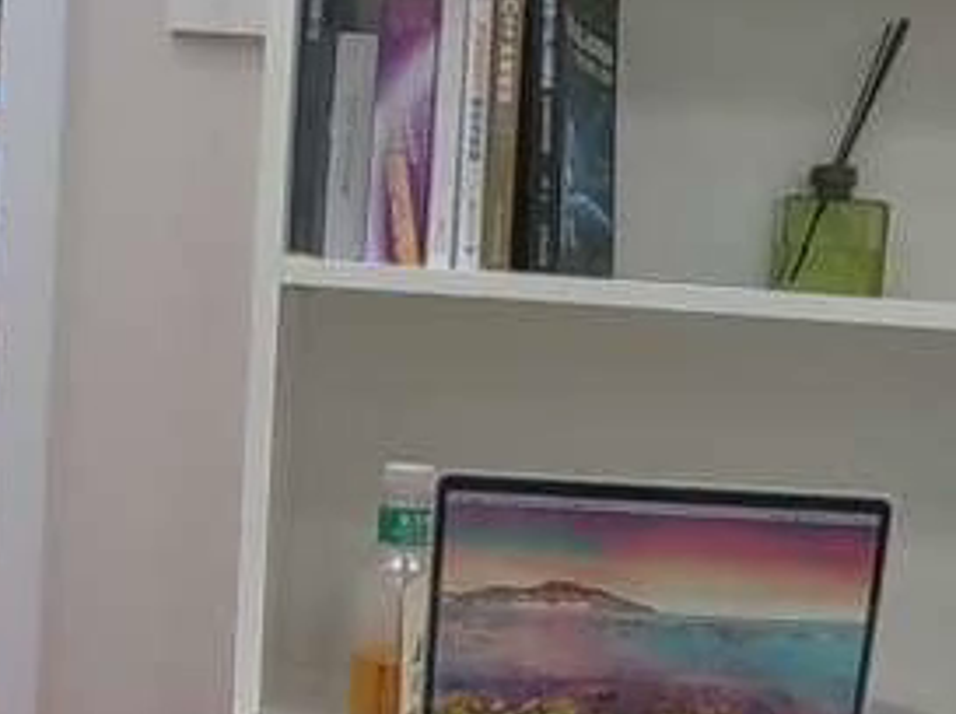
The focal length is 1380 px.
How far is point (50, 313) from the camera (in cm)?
112.6
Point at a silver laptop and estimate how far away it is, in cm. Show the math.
Pixel: (646, 652)
Opposite edges: (427, 667), (865, 674)
Apparent size = sqrt((865 - 427)^2 + (674 - 667)^2) = 438 px
Actual size: about 28.3 cm
Distance = focal length * actual size / apparent size = 1380 * 28.3 / 438 = 89.2 cm
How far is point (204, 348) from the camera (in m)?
1.147
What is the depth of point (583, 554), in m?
0.863
